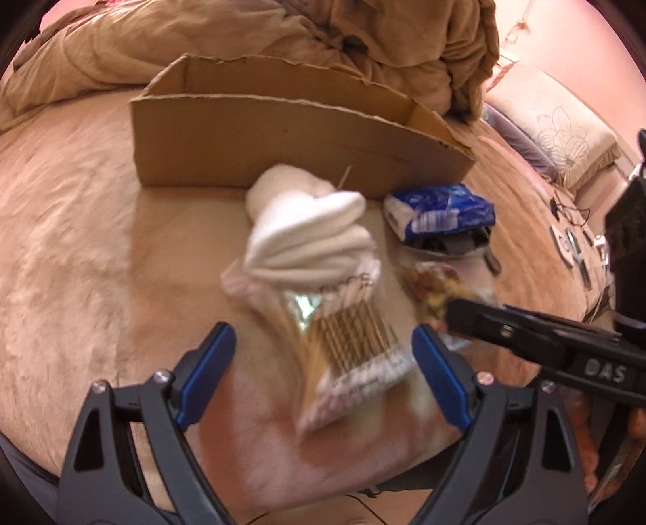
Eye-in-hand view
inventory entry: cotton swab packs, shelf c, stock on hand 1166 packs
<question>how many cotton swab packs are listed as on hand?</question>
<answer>1166 packs</answer>
<question>Less than 8 inches from the camera: is that where the cardboard box at (282,133) is?</question>
<answer>yes</answer>
<question>The blue tissue pack at (440,211) from the cardboard box at (282,133), distance (inches)?</question>
<answer>4.0 inches</answer>
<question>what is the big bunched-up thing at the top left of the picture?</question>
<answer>a brown blanket</answer>
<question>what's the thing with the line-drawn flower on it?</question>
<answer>a pillow</answer>
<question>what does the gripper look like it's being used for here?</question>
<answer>it seems to be handling small items on a bed, maybe to pack them into a box.</answer>
